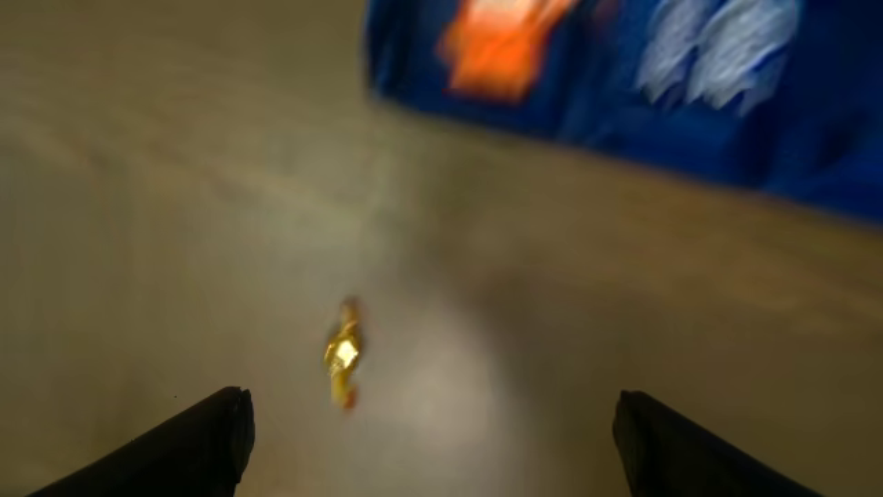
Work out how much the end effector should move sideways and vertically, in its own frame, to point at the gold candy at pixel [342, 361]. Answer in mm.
57mm to the left, 101mm down

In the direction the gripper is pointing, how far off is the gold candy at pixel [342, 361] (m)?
0.121m

